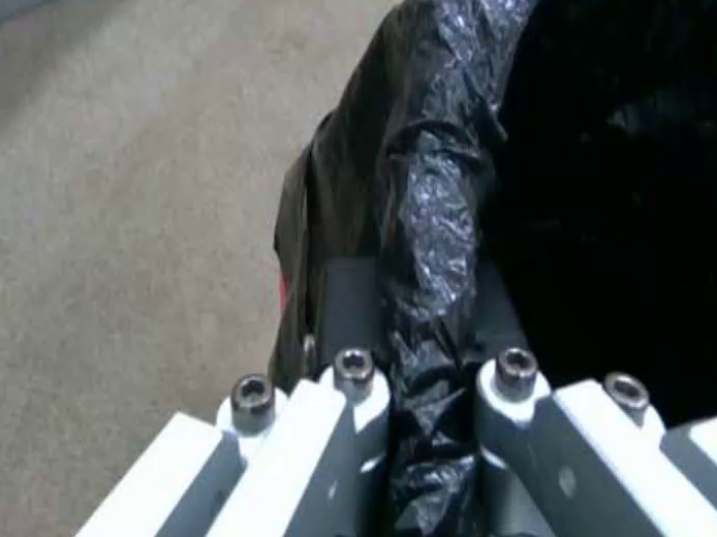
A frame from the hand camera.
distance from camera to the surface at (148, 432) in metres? 0.417 m
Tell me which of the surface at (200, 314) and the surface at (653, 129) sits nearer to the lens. the surface at (653, 129)
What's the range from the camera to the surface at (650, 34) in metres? 0.166 m
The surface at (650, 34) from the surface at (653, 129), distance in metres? 0.032 m
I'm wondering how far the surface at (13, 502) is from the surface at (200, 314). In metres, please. 0.179 m
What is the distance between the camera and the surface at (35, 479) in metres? 0.375 m
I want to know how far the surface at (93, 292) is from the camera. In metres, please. 0.451 m
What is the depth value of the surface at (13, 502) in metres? 0.363 m
